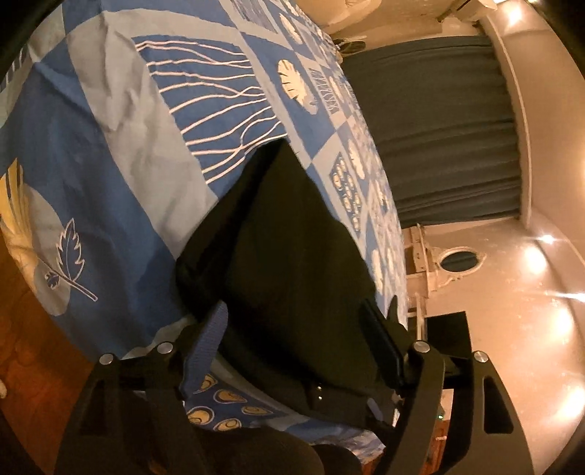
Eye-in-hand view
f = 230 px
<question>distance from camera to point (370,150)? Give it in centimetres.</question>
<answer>103.9 cm</answer>
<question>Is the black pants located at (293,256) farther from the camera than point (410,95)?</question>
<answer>no</answer>
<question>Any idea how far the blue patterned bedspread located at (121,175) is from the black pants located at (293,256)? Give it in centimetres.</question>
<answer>12.9 cm</answer>
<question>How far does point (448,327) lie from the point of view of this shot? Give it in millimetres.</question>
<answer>1835 mm</answer>
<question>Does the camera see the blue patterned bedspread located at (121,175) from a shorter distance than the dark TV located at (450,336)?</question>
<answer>yes</answer>
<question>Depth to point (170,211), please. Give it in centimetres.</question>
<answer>10.2 cm</answer>
